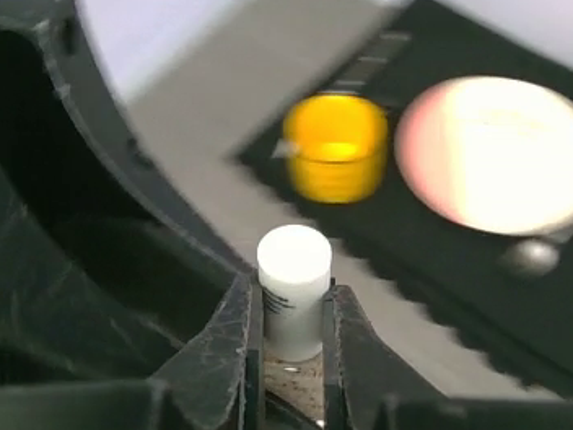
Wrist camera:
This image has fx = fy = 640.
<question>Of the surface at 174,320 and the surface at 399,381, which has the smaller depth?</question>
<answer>The surface at 399,381.</answer>
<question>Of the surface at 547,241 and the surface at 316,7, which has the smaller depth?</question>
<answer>The surface at 547,241.</answer>
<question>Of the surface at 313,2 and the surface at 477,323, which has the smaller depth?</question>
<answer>The surface at 477,323.</answer>
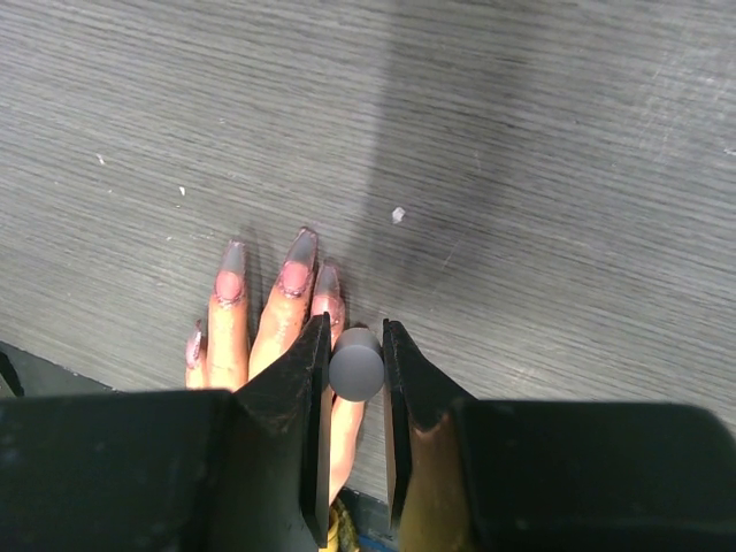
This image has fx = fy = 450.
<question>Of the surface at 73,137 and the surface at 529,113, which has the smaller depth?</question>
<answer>The surface at 529,113.</answer>
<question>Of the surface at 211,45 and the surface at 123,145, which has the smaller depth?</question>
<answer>The surface at 211,45.</answer>
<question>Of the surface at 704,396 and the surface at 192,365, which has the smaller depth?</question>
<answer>The surface at 704,396.</answer>
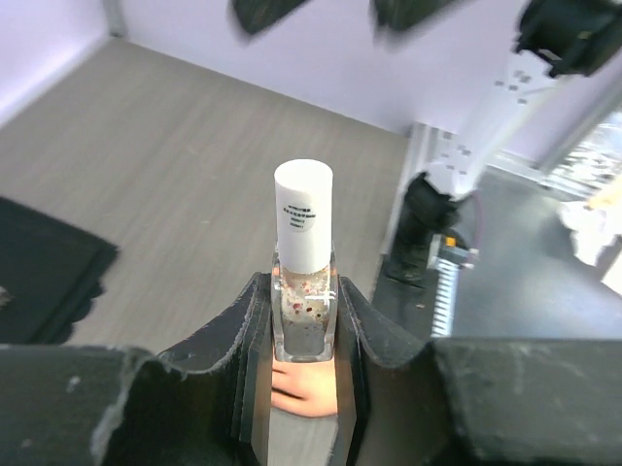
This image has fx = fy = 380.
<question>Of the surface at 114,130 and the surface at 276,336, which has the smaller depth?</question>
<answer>The surface at 276,336.</answer>
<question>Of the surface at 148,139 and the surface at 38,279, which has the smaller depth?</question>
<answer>The surface at 38,279.</answer>
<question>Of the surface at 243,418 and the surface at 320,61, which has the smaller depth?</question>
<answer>The surface at 243,418.</answer>
